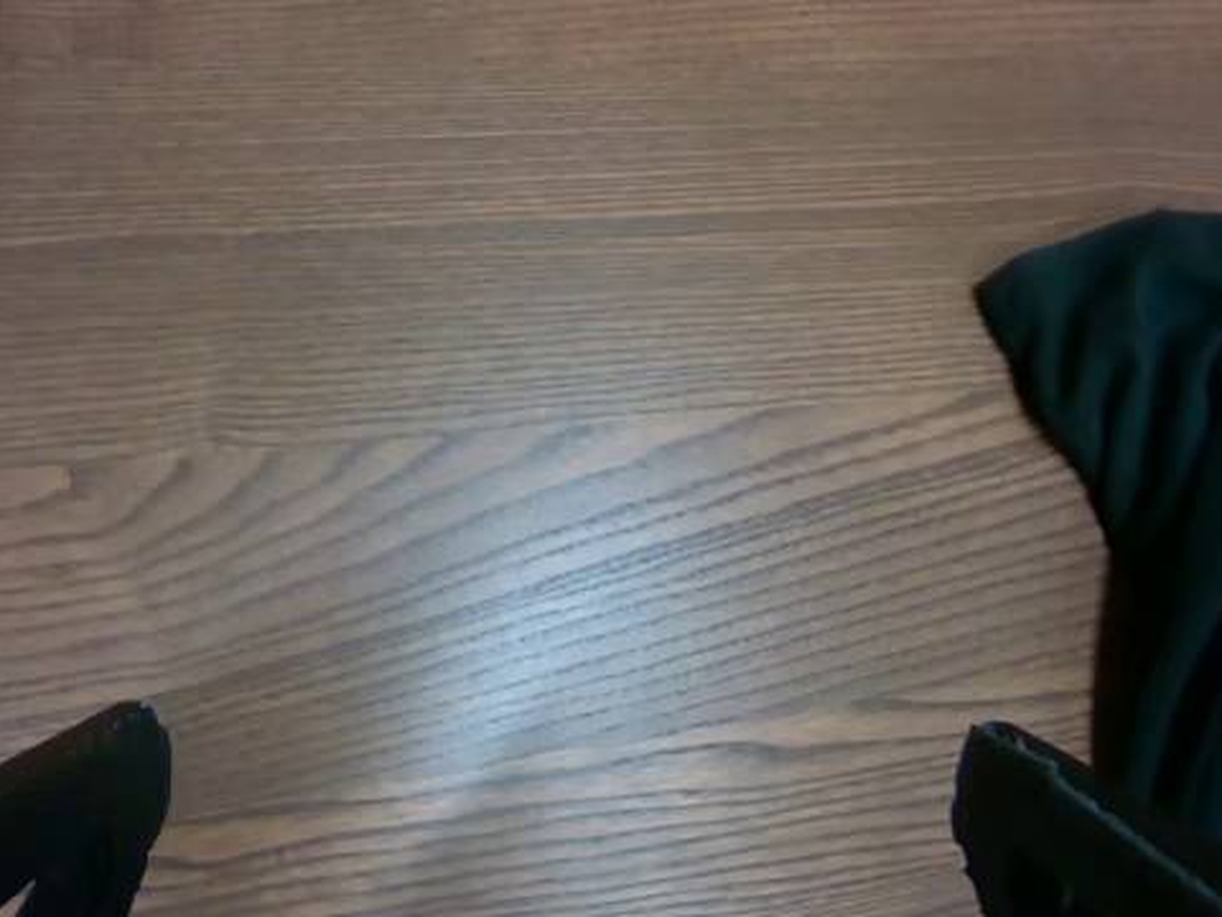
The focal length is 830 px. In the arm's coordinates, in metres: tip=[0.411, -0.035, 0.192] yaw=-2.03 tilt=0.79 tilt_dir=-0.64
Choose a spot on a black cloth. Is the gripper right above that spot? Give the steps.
Black cloth: at (1172, 319)
Where the gripper would land: (459, 741)
Offset right in the picture ≈ 0.301 m
Offset up in the picture ≈ 0.178 m
Picture right, in the arm's axes = (cos(yaw), sin(yaw)) = (cos(-2.03), sin(-2.03)) = (-0.443, -0.896)
Picture up, in the arm's axes = (-sin(yaw), cos(yaw)) = (0.896, -0.443)
Move = offset right × picture right + offset up × picture up = 0.301 × (-0.443, -0.896) + 0.178 × (0.896, -0.443) = (0.026, -0.349) m
New position = tip + move = (0.411, -0.035) + (0.026, -0.349) = (0.437, -0.384) m
Distance to move = √(0.026² + (-0.349)²) = 0.350 m
Lined up (within 0.02 m)? 0.350 ≥ 0.02, so no
